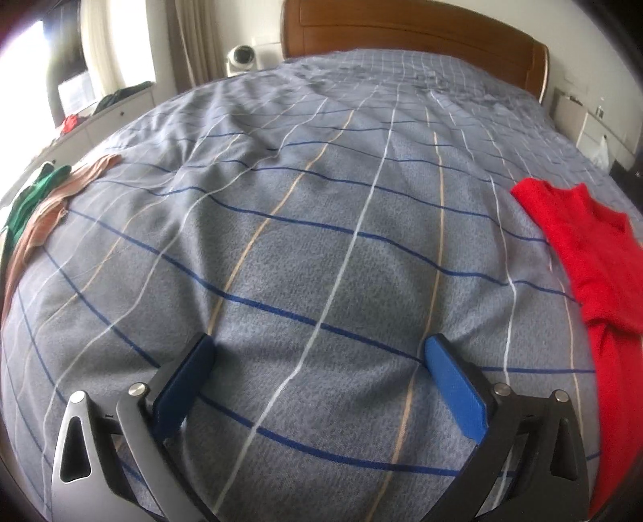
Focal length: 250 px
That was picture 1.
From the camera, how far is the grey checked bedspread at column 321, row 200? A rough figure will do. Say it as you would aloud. Six inches
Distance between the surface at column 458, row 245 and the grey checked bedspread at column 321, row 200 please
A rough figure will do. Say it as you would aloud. Three inches
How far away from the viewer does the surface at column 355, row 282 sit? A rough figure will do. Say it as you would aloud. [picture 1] Four inches
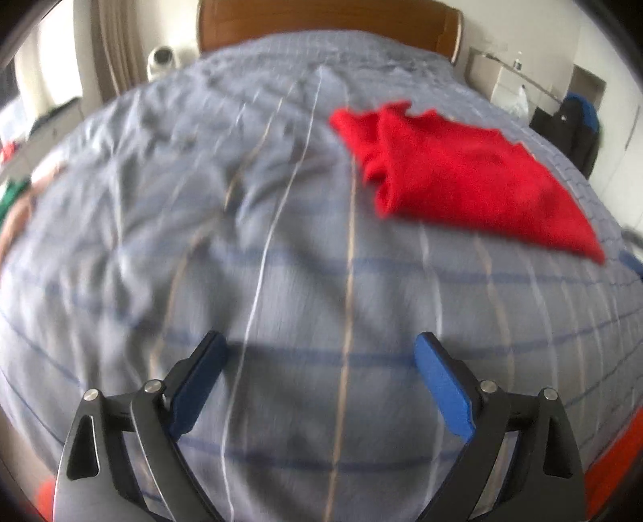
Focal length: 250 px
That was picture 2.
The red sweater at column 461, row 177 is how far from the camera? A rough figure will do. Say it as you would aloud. Six inches
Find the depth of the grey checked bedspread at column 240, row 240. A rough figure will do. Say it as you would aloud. Five inches
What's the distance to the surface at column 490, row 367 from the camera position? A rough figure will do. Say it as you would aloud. Four inches
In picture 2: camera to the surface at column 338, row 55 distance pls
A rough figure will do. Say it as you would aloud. Thirty-two inches
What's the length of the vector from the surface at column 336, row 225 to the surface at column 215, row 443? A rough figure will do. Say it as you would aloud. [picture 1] Five inches
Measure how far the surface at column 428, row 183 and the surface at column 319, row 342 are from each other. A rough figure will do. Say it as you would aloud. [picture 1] Five inches
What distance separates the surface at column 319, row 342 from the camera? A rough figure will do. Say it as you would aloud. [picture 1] Four inches
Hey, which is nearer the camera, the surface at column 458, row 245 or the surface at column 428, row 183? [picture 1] The surface at column 458, row 245
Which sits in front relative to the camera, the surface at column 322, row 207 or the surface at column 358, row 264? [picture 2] The surface at column 358, row 264
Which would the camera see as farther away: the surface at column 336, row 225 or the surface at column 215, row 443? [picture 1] The surface at column 336, row 225
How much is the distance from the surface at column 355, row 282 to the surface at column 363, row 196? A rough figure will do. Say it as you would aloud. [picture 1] Three inches
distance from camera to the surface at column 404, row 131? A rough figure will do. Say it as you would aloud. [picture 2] Seven inches
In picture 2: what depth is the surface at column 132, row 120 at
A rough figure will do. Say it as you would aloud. Eleven inches
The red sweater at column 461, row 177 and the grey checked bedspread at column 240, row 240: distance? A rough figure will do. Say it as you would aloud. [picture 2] Six inches
